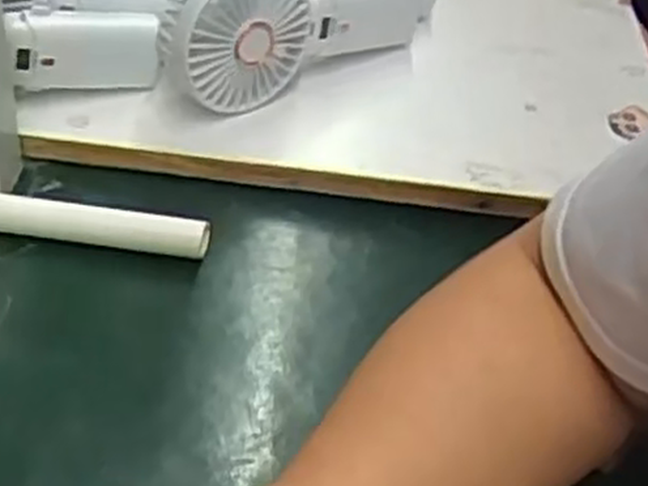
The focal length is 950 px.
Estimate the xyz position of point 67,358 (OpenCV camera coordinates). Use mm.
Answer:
(-122, 55, 447)

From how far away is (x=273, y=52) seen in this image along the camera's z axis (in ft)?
1.81

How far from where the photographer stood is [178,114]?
0.56 m

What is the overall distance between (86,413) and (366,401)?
133mm

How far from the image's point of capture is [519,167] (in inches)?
21.88

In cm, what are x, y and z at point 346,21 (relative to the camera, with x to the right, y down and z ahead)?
(1.4, -13.8, 58.6)

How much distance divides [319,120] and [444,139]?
3.00 inches

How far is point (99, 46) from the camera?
536 mm

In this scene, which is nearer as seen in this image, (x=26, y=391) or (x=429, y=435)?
(x=429, y=435)

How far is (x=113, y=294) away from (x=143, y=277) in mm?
19

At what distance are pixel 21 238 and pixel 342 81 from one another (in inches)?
9.00

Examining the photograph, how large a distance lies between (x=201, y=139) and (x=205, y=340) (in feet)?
0.42

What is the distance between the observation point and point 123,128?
533mm

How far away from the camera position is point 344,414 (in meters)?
0.38

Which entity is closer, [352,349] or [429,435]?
[429,435]

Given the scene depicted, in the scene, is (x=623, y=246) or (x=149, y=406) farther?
(x=149, y=406)

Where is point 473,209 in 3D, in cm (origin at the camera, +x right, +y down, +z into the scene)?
(8.5, -1.9, 54.4)

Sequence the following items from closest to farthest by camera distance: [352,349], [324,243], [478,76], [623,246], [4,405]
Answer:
[623,246], [4,405], [352,349], [324,243], [478,76]

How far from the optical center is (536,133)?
1.935 ft

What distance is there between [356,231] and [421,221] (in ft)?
0.13

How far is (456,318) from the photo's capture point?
415mm

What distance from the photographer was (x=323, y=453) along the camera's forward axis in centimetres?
36.5

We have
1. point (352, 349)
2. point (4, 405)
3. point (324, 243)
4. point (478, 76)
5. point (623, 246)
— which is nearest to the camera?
point (623, 246)
